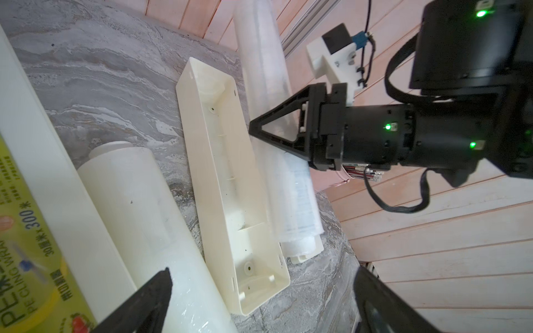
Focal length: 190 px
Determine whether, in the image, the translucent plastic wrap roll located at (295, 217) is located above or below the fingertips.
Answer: In the image, the translucent plastic wrap roll located at (295, 217) is above the fingertips.
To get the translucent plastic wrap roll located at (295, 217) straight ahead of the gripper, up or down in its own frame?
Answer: Shift down.
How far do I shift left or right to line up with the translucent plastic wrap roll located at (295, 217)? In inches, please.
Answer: It's 1.3 in right.
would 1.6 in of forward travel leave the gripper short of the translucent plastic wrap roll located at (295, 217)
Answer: Yes
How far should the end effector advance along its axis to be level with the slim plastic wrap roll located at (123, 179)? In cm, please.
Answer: Something like 8.1 cm.
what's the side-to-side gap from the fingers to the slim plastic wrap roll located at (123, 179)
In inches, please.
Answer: About 4.8 in left, I think.
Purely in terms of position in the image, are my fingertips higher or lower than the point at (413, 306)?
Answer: In the image, the fingertips appear higher than the point at (413, 306).
